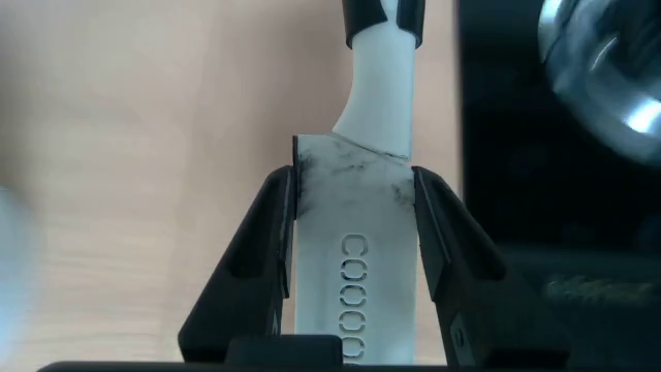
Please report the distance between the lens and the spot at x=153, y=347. around 25.4 cm
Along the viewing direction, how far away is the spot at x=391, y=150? around 12.2 cm
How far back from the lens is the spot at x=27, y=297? around 25.4 cm
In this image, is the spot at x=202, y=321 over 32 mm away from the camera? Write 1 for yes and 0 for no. 1
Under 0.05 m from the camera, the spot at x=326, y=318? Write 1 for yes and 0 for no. 0
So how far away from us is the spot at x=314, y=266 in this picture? around 12.1 cm
